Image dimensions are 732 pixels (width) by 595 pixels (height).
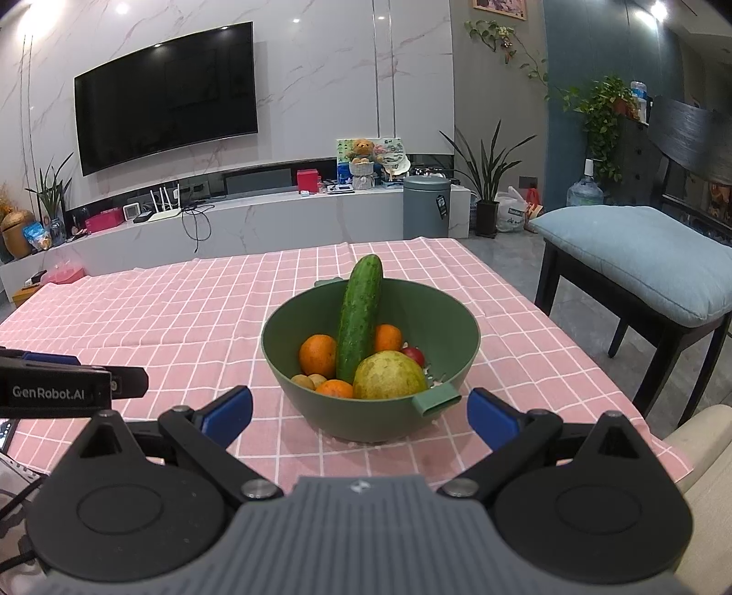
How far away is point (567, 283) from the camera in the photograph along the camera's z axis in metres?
1.427

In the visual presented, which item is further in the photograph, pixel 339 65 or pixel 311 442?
pixel 339 65

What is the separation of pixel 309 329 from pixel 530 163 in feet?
7.674

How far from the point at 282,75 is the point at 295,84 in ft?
0.328

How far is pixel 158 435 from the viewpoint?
0.238ft

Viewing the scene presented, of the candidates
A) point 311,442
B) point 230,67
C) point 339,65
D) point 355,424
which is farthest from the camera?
point 339,65

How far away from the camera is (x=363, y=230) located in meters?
1.879

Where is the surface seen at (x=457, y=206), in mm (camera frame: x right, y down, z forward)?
(546, -595, 1883)

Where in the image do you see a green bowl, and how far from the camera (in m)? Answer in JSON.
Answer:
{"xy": [293, 398], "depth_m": 0.261}

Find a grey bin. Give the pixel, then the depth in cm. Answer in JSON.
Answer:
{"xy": [426, 206], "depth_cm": 163.4}

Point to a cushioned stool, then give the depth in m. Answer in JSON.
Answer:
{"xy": [641, 256], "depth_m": 0.404}

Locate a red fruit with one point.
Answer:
(414, 355)

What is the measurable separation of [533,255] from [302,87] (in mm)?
1656

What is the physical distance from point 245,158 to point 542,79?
2.066m

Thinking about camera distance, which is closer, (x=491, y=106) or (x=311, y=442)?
(x=311, y=442)

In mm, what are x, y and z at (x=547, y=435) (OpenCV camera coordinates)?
(45, 31, 71)

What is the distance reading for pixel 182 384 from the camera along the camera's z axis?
0.351 meters

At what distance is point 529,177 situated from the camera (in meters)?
2.111

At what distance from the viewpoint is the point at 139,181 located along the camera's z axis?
1737mm

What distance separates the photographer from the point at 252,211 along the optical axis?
1735 mm

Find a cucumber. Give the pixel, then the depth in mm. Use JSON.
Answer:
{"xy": [359, 325], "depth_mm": 333}

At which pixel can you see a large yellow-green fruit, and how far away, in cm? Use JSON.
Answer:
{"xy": [389, 375], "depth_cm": 25.8}

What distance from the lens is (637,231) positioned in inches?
18.71
